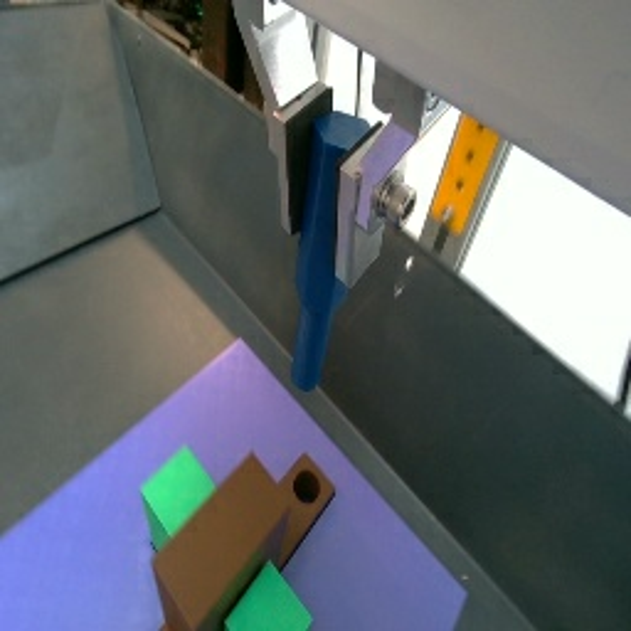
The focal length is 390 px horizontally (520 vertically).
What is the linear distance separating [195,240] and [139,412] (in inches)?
7.48

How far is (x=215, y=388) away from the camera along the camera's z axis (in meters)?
0.314

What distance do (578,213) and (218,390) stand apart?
307mm

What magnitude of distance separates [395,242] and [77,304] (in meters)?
0.329

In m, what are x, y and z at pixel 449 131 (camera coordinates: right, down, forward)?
(0.136, -0.133, 0.369)

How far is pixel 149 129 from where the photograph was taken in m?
0.495

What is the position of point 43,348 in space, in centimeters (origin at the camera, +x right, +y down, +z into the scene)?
(-25.6, 2.4, 36.7)

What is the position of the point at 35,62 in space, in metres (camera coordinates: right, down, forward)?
(-0.311, -0.216, 0.434)

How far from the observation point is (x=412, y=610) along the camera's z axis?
0.248 metres

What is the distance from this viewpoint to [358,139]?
0.126m

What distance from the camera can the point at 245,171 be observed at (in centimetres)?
40.8

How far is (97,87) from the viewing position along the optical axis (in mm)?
471

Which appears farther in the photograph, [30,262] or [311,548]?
[30,262]

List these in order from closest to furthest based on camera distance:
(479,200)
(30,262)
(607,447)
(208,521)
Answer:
1. (208,521)
2. (607,447)
3. (479,200)
4. (30,262)

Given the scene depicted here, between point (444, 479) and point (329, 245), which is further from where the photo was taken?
point (444, 479)

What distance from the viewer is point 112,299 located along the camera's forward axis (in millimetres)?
416

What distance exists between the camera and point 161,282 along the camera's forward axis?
0.442 metres

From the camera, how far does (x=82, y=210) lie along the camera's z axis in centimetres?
45.0

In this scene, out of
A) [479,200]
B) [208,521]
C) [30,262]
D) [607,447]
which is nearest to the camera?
[208,521]

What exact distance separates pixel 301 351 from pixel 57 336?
12.58 inches

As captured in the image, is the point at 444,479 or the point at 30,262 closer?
the point at 444,479

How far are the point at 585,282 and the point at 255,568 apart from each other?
0.996 ft

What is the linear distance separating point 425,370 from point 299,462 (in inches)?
4.90
